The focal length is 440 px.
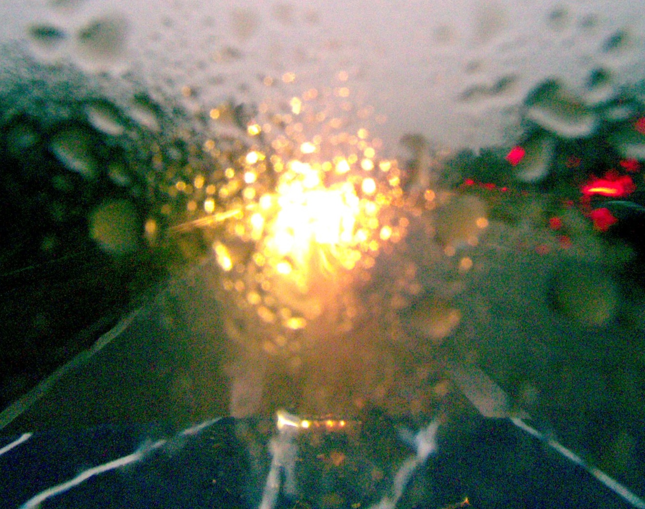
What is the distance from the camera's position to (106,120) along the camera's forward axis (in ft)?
62.9

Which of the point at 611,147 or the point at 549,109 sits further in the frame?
the point at 549,109

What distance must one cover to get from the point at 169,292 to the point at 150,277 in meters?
1.12

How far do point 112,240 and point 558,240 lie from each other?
61.0 ft

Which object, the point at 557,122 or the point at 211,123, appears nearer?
the point at 211,123

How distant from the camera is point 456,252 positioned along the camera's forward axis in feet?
37.7

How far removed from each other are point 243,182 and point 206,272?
47686mm

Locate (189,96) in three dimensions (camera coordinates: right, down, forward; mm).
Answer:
(-16475, -19195, 50727)

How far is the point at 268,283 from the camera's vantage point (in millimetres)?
7993

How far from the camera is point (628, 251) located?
842cm

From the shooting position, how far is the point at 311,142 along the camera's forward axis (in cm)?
283

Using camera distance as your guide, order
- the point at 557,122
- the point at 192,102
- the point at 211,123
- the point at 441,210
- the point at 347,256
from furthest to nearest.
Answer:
the point at 557,122, the point at 211,123, the point at 192,102, the point at 441,210, the point at 347,256

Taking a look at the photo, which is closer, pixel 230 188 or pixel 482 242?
pixel 482 242

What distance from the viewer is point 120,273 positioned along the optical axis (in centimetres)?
818

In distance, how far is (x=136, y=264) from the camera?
395 inches

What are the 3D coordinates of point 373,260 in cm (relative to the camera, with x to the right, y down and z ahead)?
(112, 10, 1043)

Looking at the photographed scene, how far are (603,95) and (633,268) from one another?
238ft

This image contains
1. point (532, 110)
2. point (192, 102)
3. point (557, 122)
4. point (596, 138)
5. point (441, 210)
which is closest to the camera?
point (441, 210)

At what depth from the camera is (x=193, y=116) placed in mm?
51827

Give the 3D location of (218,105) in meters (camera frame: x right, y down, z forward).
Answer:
(-14.45, -20.38, 57.28)

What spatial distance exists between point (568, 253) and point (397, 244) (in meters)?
4.49

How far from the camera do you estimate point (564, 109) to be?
208ft

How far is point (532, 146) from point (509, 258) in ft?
206
